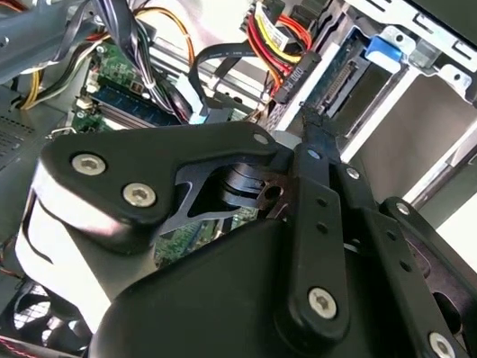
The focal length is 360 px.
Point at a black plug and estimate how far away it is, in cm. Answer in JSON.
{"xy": [296, 75], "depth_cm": 14.3}
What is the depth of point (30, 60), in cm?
21.1
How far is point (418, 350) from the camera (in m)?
0.063
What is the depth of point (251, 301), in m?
0.065
